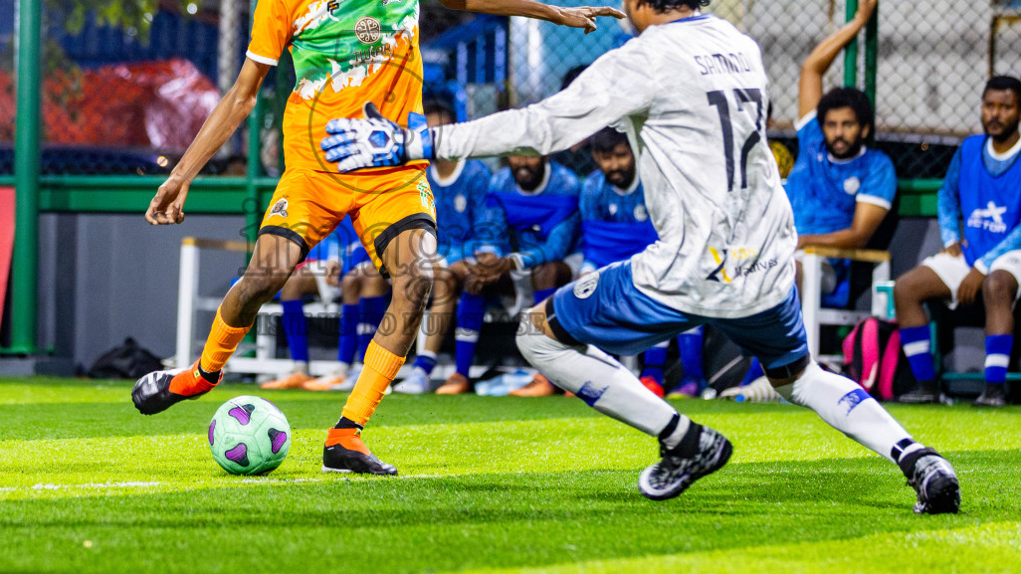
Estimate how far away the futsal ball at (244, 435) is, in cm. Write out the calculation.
Edge pixels: (207, 435), (290, 435)
Actual size ~ 27.3 cm
Apparent size = 290 - 207 = 83 px
Focal length ~ 3310 px
Distance = focal length * actual size / apparent size = 3310 * 27.3 / 83 = 1088.7 cm
